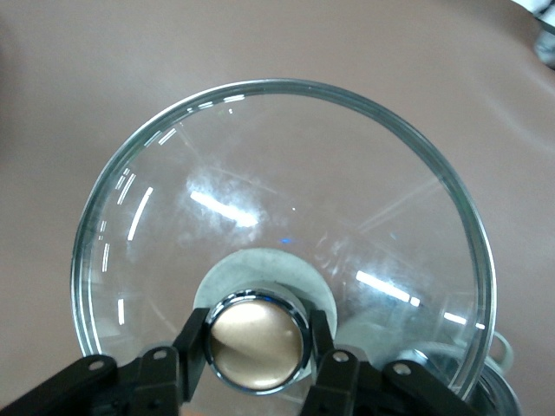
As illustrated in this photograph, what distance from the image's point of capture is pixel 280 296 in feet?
0.456

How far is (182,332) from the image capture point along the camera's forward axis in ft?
0.441

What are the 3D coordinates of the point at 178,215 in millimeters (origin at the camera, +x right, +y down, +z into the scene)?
(-67, 2, 220)

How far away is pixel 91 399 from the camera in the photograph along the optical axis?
0.100 m

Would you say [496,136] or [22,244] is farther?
[22,244]

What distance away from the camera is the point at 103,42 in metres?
0.498

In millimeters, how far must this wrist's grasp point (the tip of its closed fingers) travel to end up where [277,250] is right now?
44

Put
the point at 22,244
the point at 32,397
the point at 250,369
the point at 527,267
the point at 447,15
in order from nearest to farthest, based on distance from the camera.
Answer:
the point at 32,397
the point at 250,369
the point at 447,15
the point at 527,267
the point at 22,244

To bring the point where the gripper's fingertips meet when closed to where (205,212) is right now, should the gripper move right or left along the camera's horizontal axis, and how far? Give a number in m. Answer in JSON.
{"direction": "left", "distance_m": 0.038}

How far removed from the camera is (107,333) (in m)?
0.213

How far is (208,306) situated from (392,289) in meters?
0.128

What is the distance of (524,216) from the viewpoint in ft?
1.648

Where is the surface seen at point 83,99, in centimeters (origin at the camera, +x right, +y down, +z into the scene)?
(-30.1, -17.3, 51.1)

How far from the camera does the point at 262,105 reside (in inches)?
8.11

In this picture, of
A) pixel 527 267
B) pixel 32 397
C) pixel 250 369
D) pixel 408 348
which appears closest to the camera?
pixel 32 397

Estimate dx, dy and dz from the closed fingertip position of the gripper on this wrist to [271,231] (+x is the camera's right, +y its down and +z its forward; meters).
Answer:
(0.005, -0.049, 0.053)

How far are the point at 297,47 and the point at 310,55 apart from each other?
0.022 metres

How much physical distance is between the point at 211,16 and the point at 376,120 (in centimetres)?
40.9

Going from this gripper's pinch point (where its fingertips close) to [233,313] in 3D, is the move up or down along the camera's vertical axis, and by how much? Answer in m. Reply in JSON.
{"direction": "up", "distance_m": 0.021}

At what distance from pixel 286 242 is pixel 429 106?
1.273ft

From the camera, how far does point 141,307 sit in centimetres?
22.3

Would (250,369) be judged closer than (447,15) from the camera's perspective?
Yes

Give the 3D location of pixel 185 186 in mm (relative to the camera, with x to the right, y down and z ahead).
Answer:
(-61, -16, 217)

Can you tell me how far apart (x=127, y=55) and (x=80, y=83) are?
0.085m

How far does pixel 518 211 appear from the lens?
50.2cm

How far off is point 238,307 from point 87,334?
0.129m
